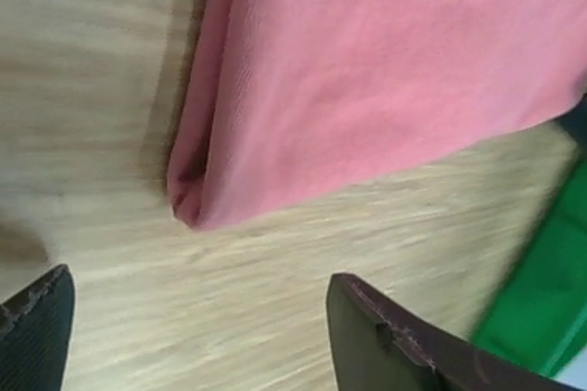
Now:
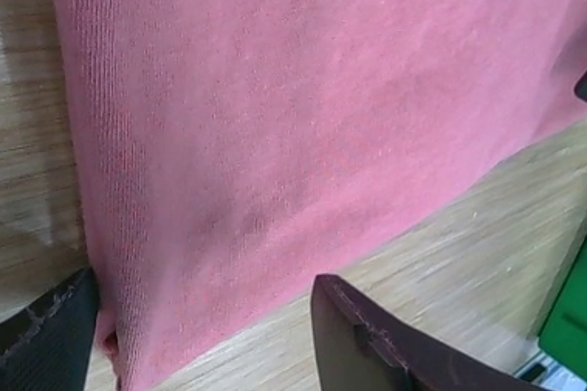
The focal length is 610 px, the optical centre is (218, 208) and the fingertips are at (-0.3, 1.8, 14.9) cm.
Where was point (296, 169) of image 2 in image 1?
[368, 55]
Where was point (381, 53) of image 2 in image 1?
out of view
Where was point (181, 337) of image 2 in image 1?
[254, 182]
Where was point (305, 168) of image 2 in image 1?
[374, 57]
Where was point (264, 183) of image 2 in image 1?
[341, 57]
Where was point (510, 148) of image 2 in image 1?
[502, 121]
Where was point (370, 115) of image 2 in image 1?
[428, 29]
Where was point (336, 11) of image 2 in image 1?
out of view
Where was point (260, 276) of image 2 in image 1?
[321, 152]
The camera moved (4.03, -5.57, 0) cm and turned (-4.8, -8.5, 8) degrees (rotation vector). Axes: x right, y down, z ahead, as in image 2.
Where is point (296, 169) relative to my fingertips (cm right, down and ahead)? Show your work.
Match in image 1: (368, 55)
Lens distortion: small
Without the rotation = (368, 55) rotated by (4.8, 8.5, -8) degrees = (445, -37)
Parallax in y = -37 - 169 = -206 px
Pixels from centre = -37 - 208 = -245 px
Depth = (focal length * move down - pixels from centre * move ahead) / parallax = (610 * (-5.57) - (-245) * 0) / (-206) = (-3397.7 - 0) / (-206) = -3397.7 / (-206) = 16.5 cm
Right of the camera = (x - centre x) * depth / focal length = (296 - 218) * 16.5 / 610 = 2.1 cm
Down from the camera = (y - centre y) * depth / focal length = (169 - 208) * 16.5 / 610 = -1.1 cm
Offset = (right, down, depth) - fingertips = (2.1, -1.1, 16.5) - (-0.3, 1.8, 14.9) = (2.4, -2.9, 1.6) cm
Between the fingers? no
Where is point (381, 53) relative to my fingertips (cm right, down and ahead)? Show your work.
Match in image 1: out of view, so can't triangulate
Depth by eye ~ 16.4 cm
Right of the camera = (x - centre x) * depth / focal length = (381 - 218) * 16.4 / 610 = 4.4 cm
Down from the camera = (y - centre y) * depth / focal length = (53 - 208) * 16.4 / 610 = -4.2 cm
Offset = (right, down, depth) - fingertips = (4.4, -4.2, 16.4) - (-0.3, 1.8, 14.9) = (4.7, -6.0, 1.5) cm
Between the fingers? no
